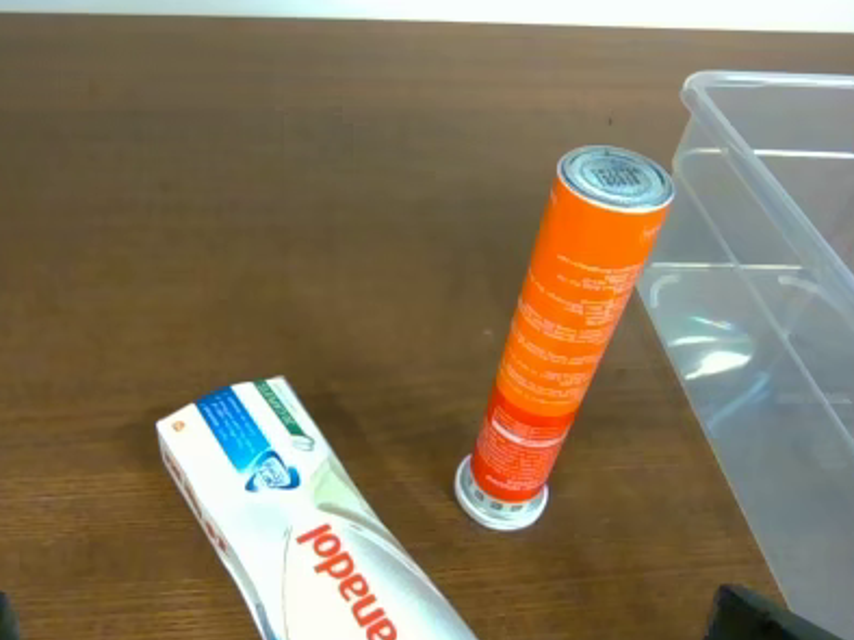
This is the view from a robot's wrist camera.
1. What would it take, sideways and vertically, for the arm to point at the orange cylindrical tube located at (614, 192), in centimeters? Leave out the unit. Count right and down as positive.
5.7, -4.0
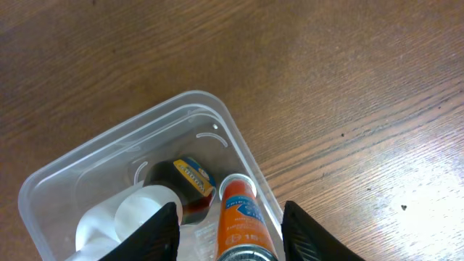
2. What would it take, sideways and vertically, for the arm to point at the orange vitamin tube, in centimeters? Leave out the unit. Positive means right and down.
0.6, 1.0
